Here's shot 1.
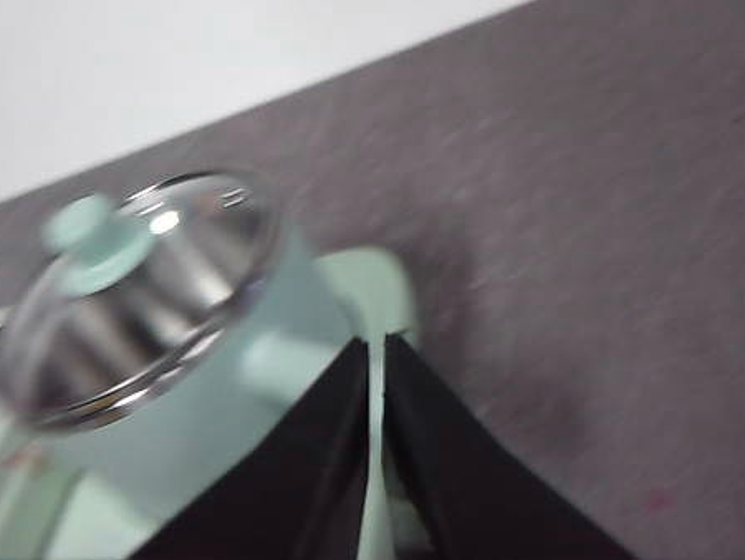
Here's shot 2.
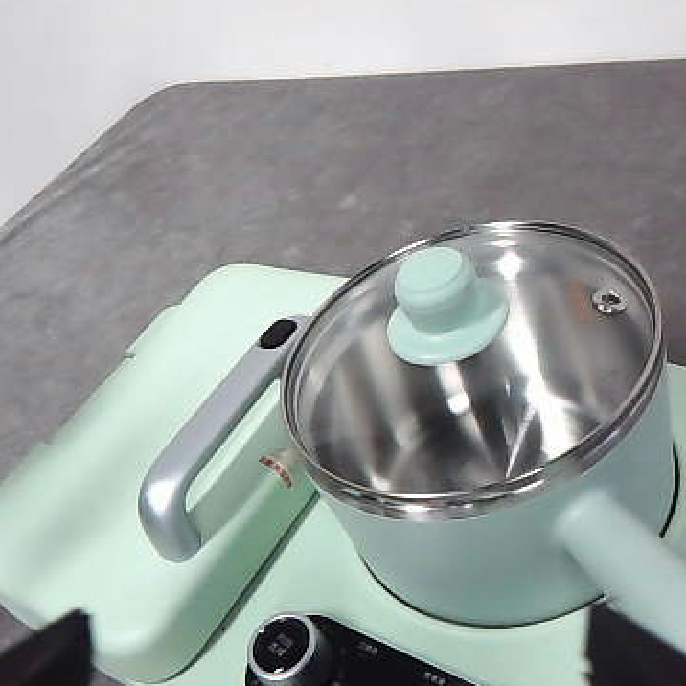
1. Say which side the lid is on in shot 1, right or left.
left
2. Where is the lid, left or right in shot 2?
right
